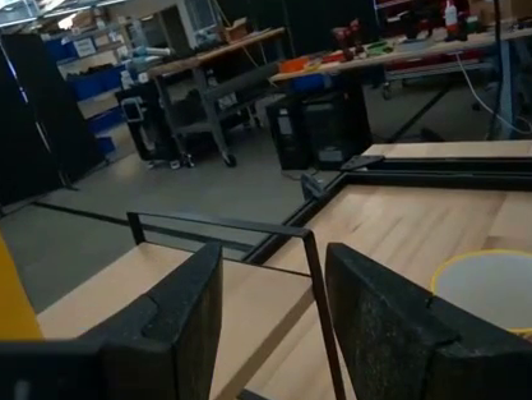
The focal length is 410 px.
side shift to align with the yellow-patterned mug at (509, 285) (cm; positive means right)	+18.1
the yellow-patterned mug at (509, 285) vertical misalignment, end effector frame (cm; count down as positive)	+10.8
